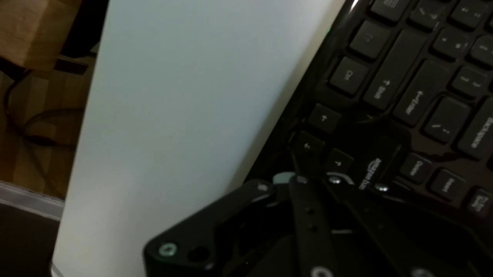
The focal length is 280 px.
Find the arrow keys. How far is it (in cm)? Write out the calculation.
Pixel: (324, 118)
Edge pixels: (311, 113), (336, 125)
Apparent size = √((336 − 311)² + (125 − 113)²) = 28 px
Real size ≈ 1.7 cm
Depth = focal length × real size ÷ apparent size = 280 × 1.7 ÷ 28 = 17.0 cm
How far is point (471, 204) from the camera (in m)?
0.16
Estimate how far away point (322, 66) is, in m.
0.17
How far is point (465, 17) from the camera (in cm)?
15.7
